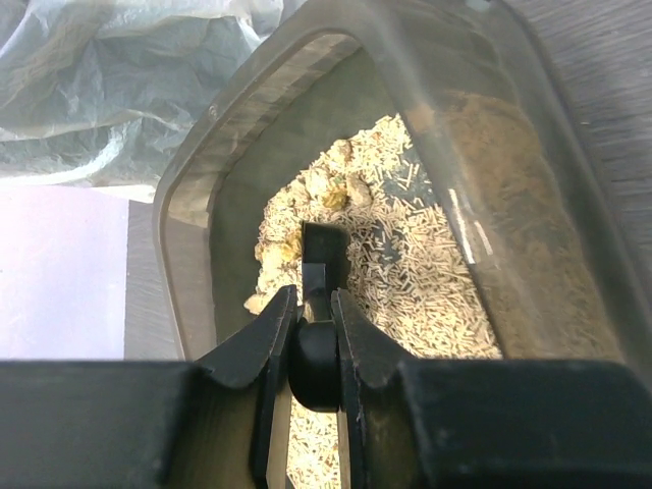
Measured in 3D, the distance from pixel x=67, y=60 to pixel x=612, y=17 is 26.4 cm.
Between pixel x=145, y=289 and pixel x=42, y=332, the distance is 21.2 cm.
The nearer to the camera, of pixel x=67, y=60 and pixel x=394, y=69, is pixel x=394, y=69.
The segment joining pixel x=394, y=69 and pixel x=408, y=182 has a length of 12.6 cm.
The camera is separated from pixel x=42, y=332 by 65.1 cm.
